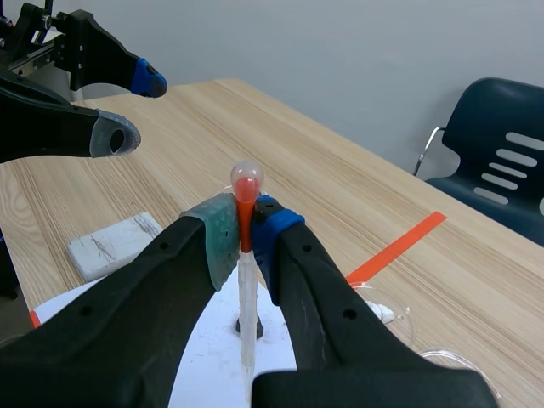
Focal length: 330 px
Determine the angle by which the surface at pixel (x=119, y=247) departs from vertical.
87°

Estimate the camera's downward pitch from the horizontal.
39°

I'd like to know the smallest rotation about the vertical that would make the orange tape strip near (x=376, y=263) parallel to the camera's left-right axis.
40°

